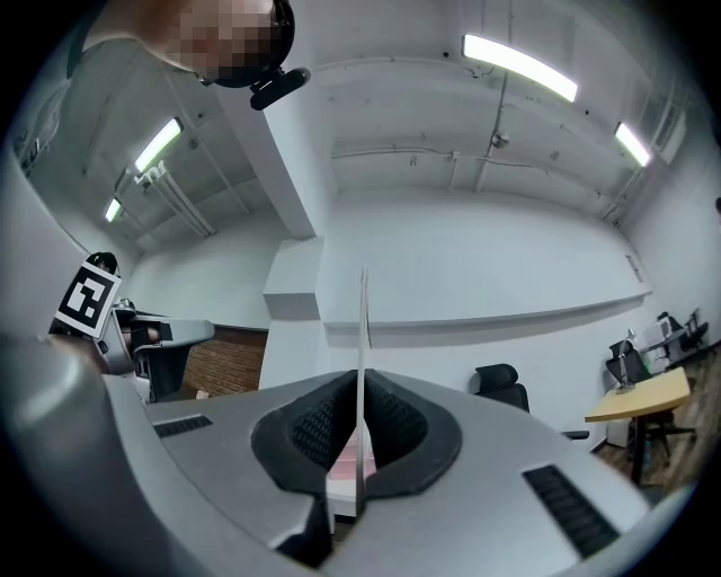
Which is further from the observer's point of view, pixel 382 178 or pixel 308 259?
pixel 382 178

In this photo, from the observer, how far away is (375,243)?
4.823 ft

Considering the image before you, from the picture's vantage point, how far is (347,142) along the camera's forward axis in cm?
163.9

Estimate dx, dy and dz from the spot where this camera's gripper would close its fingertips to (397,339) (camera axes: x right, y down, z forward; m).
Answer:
(0.268, 0.343, 1.095)

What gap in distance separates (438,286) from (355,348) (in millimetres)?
764

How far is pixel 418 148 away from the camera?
1523 millimetres

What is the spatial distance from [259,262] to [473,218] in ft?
7.465

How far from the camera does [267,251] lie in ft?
5.555

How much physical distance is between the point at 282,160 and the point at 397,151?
1312 millimetres

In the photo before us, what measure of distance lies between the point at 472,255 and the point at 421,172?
3.769 feet

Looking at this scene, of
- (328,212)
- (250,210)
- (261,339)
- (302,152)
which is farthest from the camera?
(250,210)

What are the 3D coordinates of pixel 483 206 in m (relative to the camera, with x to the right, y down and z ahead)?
(1.380, -0.891, 1.580)

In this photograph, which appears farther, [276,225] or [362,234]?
[276,225]

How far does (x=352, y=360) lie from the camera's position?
3.850ft

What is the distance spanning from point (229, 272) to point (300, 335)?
1292 mm

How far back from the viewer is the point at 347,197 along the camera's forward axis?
1.914 meters

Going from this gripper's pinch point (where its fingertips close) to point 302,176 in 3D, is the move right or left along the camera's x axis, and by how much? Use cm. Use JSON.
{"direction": "left", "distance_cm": 41.2}

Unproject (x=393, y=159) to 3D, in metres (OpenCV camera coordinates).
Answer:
(0.354, -1.384, 1.602)

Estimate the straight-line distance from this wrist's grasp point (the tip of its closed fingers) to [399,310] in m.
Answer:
1.076

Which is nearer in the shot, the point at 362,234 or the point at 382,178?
the point at 362,234

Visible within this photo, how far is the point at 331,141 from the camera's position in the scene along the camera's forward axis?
162.6 cm

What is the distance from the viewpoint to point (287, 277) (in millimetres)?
1176

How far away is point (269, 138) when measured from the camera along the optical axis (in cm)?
67.5

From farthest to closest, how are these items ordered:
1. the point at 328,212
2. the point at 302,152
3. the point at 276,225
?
the point at 276,225 > the point at 328,212 > the point at 302,152

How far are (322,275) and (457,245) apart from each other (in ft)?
3.830

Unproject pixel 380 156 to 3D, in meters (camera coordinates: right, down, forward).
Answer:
(0.204, -1.409, 1.585)

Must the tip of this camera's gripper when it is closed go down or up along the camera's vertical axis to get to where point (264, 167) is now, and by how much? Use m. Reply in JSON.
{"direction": "up", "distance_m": 0.770}
